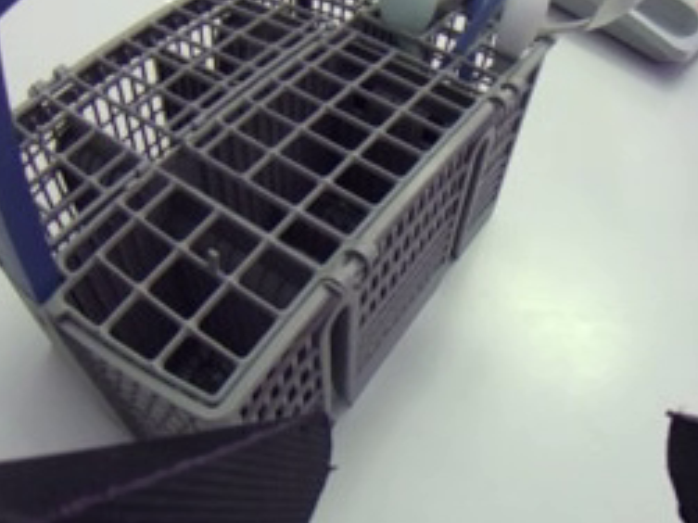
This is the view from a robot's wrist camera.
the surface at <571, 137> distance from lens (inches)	15.4
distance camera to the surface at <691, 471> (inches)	3.3
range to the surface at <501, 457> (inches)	10.3
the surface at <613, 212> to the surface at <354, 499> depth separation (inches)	3.9
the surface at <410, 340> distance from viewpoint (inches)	11.8
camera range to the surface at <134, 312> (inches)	6.6
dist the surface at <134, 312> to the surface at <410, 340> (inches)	6.3
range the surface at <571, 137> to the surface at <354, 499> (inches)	10.6
